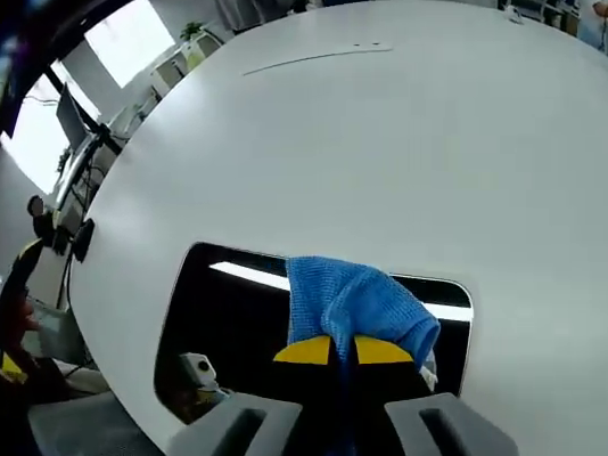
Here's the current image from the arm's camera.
What is the depth value of the point at (385, 334)? I need it in millimetres.

103

What is the depth value of the point at (467, 167)? I need it in millimetres.

152

What is the depth value of the blue cloth at (350, 301)? I need it in millimetres.

110

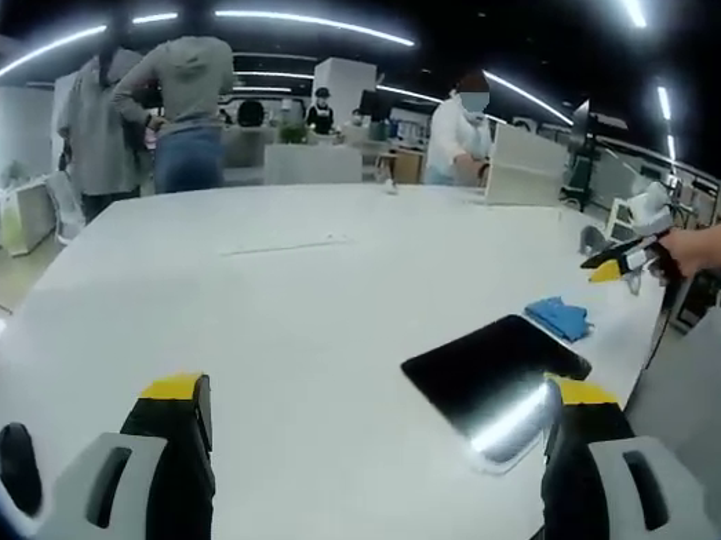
What is the depth value of the crumpled blue cleaning cloth at (559, 314)? I need it in millimetres.

418

What is the depth value of the white table at (280, 298)? I need it in millimetres.

464

What is the depth value of the point at (513, 164)? I need it in millimetres.

1200

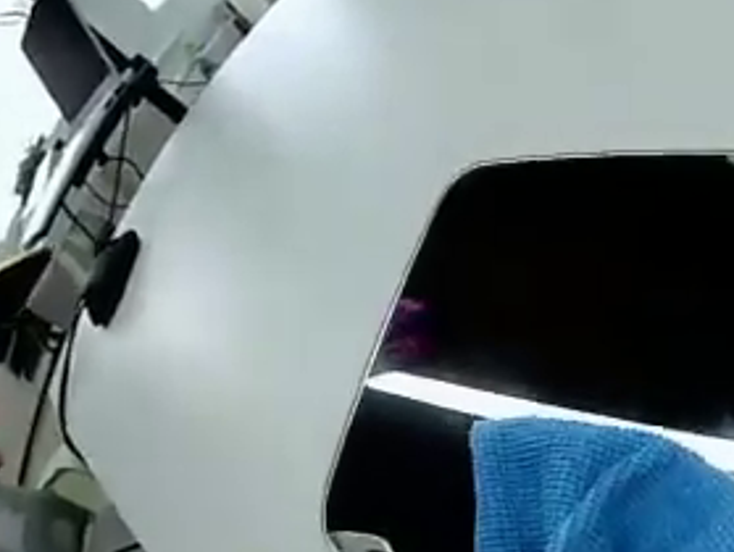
What is the depth value of the fuzzy blue cleaning cloth at (627, 521)? I need it in millimetres.

96

What is the depth value of the point at (432, 406)? I need it in millimetres.

181

What is the depth value of the point at (372, 219)? I need it in millimetres.

267

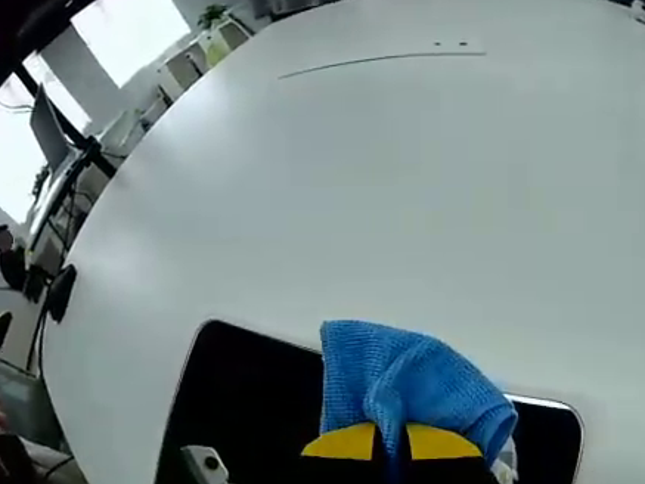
What is the depth value of the round white table at (505, 149)? I need it in millimetres.

183

What is the depth value of the point at (450, 456)? I need it in millimetres.

70

What is the depth value of the blue cleaning cloth at (405, 377)? I need it in millimetres.

104

